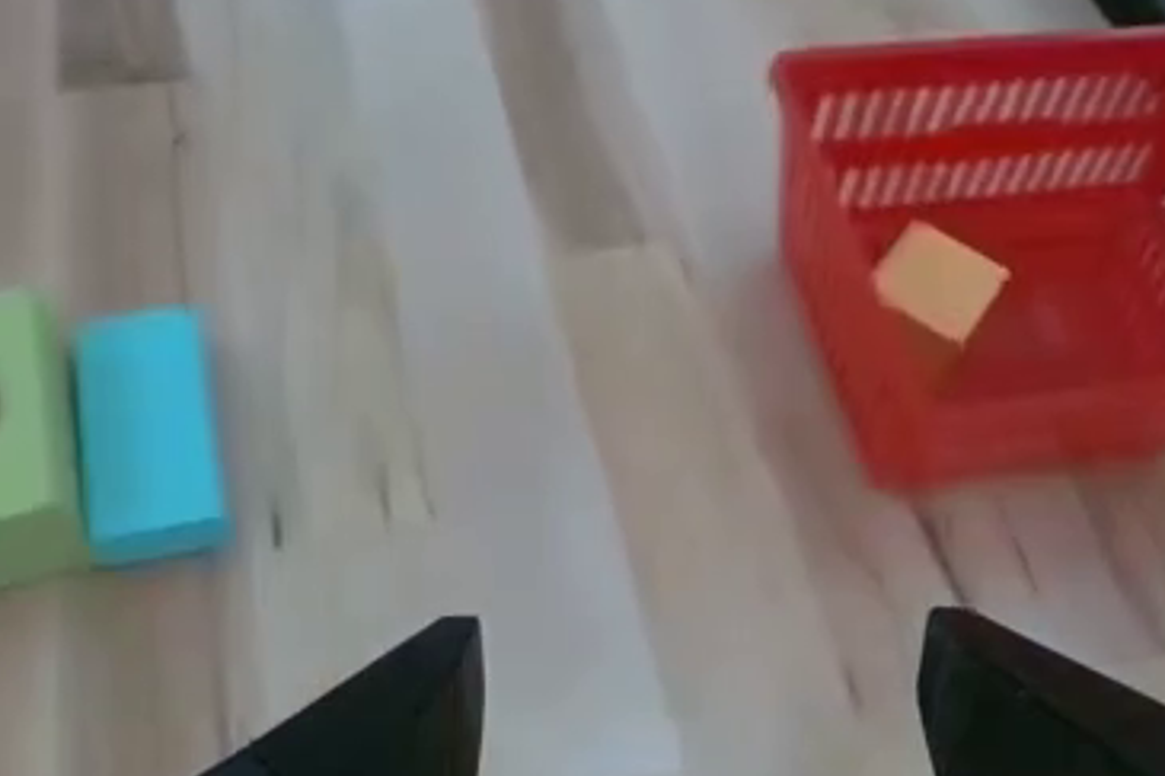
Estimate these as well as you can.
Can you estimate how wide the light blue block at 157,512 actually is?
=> Probably around 30 mm.
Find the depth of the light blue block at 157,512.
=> About 232 mm.
